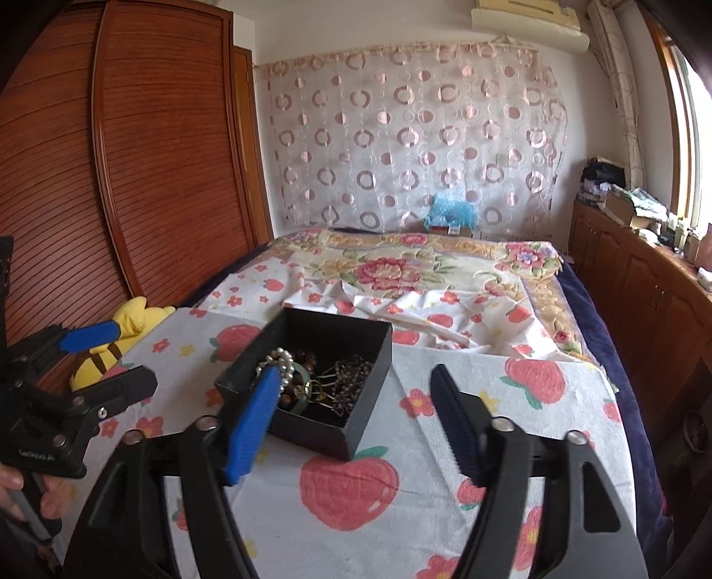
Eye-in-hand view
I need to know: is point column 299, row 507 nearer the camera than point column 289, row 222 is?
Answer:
yep
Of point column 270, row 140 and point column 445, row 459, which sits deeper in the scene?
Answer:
The more distant is point column 270, row 140.
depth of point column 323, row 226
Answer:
I'd estimate 2.21 metres.
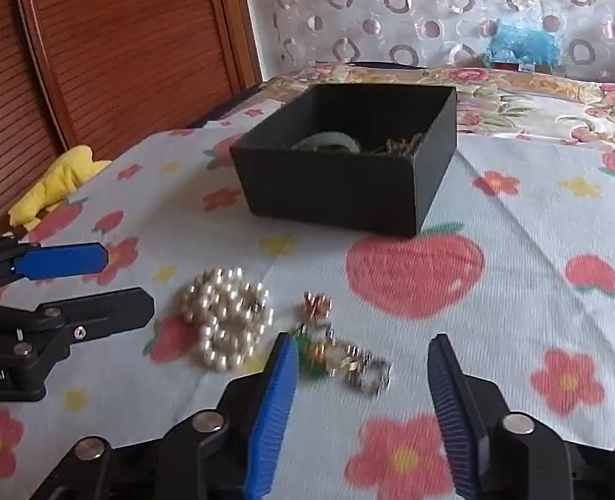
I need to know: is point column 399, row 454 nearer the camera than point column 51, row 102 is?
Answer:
yep
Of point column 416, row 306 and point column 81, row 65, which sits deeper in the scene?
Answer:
The more distant is point column 81, row 65.
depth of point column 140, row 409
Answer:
I'd estimate 0.19 metres.
